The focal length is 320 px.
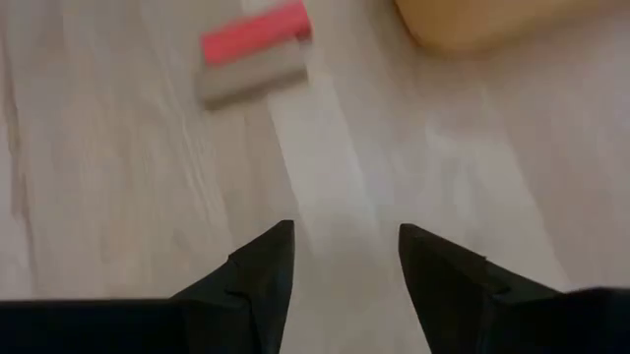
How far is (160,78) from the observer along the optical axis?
233 millimetres

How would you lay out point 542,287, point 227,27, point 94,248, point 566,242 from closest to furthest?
point 542,287
point 566,242
point 94,248
point 227,27

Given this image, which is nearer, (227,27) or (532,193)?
(532,193)

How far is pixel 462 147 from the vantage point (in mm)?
205

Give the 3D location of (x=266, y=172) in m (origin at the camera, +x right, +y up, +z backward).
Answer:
(-0.033, 0.004, -0.213)

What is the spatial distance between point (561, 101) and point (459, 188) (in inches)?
3.48

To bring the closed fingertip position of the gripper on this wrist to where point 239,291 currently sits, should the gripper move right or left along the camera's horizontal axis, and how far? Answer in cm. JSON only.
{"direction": "left", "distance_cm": 2.5}

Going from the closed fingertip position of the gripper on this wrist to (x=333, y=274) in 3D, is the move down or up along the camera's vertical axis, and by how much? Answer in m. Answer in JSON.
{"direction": "down", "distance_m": 0.041}

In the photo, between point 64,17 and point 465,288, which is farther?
point 64,17

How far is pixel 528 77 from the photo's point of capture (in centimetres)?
20.9

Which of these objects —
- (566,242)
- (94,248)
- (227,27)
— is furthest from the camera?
(227,27)

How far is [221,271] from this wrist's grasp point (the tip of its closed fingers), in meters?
0.051

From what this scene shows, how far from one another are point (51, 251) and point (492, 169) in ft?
0.979

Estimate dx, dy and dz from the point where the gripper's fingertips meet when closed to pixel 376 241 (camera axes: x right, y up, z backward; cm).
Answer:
(2.7, -2.0, -9.0)

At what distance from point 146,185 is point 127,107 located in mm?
61

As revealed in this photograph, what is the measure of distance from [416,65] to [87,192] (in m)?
0.245

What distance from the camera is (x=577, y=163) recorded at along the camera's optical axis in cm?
19.7

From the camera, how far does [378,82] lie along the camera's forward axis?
0.218 metres

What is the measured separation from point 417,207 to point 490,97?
88 millimetres

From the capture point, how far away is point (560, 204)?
19.4 cm

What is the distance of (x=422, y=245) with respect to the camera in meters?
0.087

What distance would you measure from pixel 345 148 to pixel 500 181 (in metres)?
0.100

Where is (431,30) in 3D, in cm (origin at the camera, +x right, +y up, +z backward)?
(7.1, 9.2, -19.7)

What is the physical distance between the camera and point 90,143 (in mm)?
229

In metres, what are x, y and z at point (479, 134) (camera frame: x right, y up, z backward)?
(0.105, 0.029, -0.205)

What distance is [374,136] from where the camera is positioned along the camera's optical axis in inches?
8.32

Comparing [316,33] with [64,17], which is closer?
[316,33]
